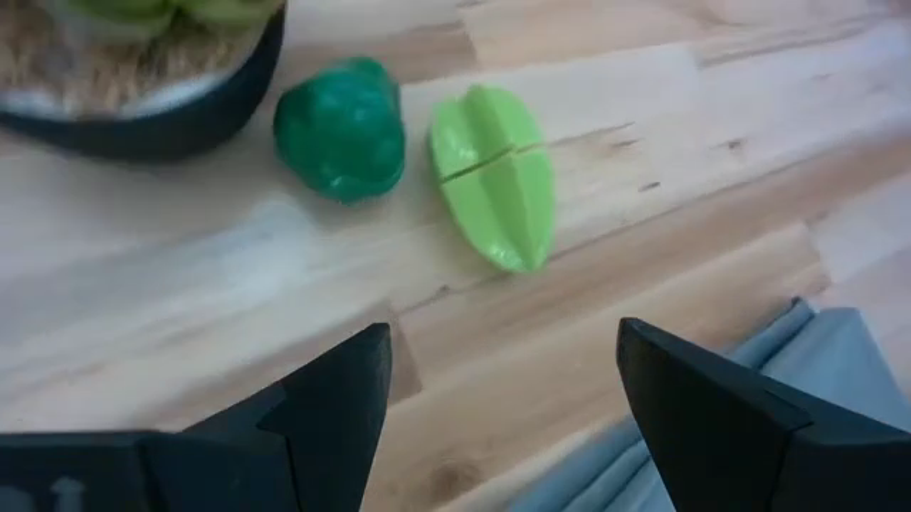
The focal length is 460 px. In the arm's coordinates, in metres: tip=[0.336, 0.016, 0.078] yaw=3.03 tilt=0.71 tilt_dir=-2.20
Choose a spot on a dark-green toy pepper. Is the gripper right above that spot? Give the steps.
Dark-green toy pepper: pixel (336, 125)
Where the gripper would land: (403, 356)
Offset right in the picture ≈ -0.037 m
Offset up in the picture ≈ 0.074 m
Picture right, in the arm's axes = (cos(yaw), sin(yaw)) = (cos(3.03), sin(3.03)) = (-0.994, 0.111)
Picture up, in the arm's axes = (-sin(yaw), cos(yaw)) = (-0.111, -0.994)
Move = offset right × picture right + offset up × picture up = -0.037 × (-0.994, 0.111) + 0.074 × (-0.111, -0.994) = (0.029, -0.078) m
Target = tip + move = (0.336, 0.016) + (0.029, -0.078) = (0.365, -0.062) m
Distance to move = √(0.029² + (-0.078)²) = 0.083 m
Lined up (within 0.02 m)? 0.083 ≥ 0.02, so no
